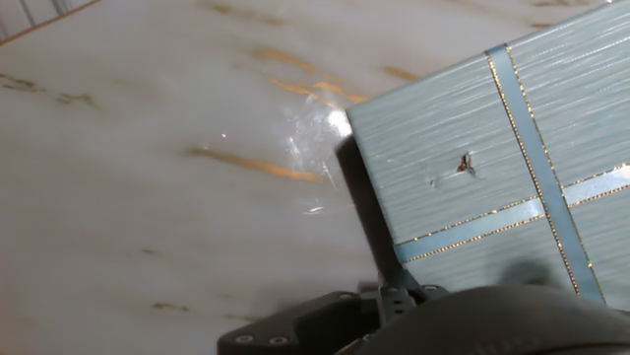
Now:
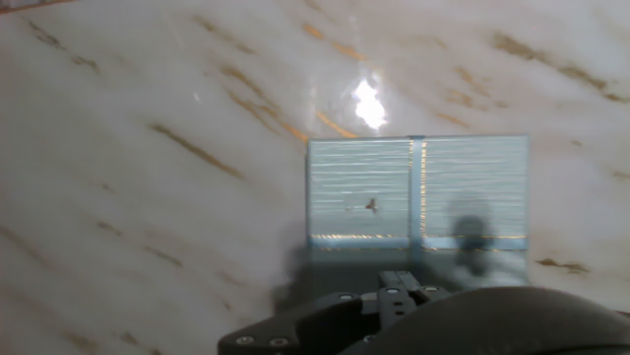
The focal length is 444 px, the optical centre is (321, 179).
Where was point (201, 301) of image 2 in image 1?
out of view
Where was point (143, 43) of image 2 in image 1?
[142, 53]
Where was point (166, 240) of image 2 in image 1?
[246, 291]
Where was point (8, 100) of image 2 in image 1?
out of view
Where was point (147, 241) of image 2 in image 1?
[221, 301]
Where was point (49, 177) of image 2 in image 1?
[67, 261]
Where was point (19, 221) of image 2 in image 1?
[41, 333]
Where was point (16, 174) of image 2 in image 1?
[20, 271]
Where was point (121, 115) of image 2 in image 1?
[140, 150]
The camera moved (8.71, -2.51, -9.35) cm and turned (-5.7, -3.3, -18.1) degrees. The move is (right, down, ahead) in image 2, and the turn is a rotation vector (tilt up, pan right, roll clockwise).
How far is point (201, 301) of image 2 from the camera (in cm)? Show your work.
Same point in image 1: out of view, so can't triangulate
Estimated depth: about 38.8 cm
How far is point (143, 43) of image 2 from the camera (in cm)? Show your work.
Same point in image 1: (142, 53)
Lens distortion: small
Without the rotation = (142, 53) rotated by (5.7, 3.3, 18.1) degrees = (220, -40)
Shift in y = -40 - 43 = -83 px
Pixels from centre = -40 - 179 = -219 px
Depth = (focal length * move down - pixels from centre * move ahead) / shift = (444 * (-2.51) - (-219) * (-9.35)) / (-83) = (-1114.44 - 2047.65) / (-83) = -3162.09 / (-83) = 38.1 cm
